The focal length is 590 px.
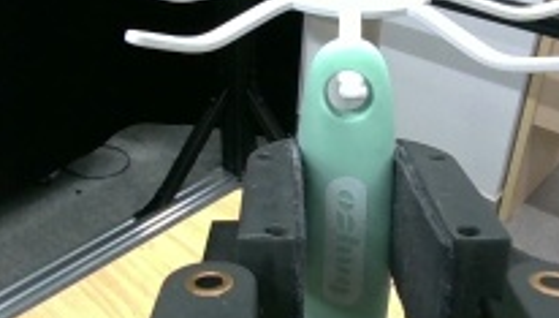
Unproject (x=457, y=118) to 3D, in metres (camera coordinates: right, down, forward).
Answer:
(0.489, -0.112, 1.609)

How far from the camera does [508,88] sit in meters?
1.47

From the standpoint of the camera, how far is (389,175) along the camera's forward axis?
98 millimetres

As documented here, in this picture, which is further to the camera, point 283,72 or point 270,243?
point 283,72

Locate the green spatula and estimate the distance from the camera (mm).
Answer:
(345, 235), 101 mm

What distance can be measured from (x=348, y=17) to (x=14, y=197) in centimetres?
186.9

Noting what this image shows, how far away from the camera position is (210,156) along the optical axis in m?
2.02

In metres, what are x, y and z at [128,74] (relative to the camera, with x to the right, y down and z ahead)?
(-0.458, -0.257, 1.811)

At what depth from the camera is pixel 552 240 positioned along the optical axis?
1610 millimetres

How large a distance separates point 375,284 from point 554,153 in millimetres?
1900

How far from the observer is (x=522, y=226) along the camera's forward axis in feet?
5.46

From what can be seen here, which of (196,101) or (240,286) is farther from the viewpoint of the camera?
(196,101)

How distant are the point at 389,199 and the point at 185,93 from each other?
1.97m

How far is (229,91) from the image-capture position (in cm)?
168.7

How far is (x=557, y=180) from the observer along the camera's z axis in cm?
184.5

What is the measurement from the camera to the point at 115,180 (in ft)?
6.14

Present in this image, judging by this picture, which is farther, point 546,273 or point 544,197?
point 544,197

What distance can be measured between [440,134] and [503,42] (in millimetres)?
344
